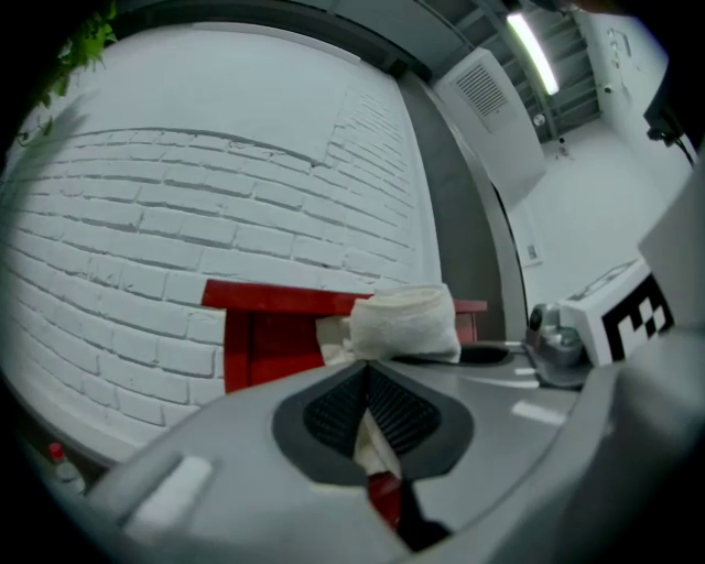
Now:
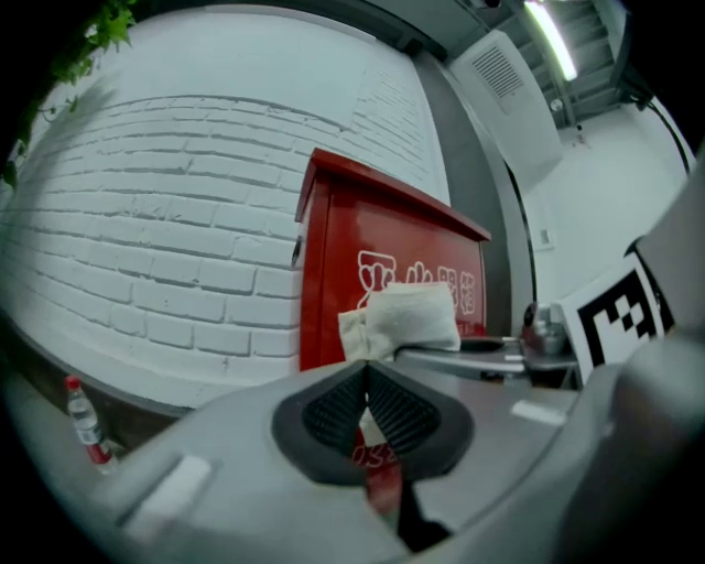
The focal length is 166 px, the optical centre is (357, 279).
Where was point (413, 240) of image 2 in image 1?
hidden
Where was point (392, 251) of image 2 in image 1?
hidden
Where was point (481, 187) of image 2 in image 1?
[472, 225]
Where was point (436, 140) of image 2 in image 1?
[421, 168]
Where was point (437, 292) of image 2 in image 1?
moved
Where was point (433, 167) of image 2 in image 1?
[418, 200]
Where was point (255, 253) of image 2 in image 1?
[210, 332]
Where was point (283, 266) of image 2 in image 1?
hidden
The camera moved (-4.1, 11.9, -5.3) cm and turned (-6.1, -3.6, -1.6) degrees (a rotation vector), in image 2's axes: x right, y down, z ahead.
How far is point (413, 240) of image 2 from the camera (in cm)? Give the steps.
Same point in image 1: hidden, so can't triangulate
Estimated depth ≈ 20.0 cm
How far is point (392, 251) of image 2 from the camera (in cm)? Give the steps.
Same point in image 1: hidden, so can't triangulate
Estimated depth ≈ 18.3 cm
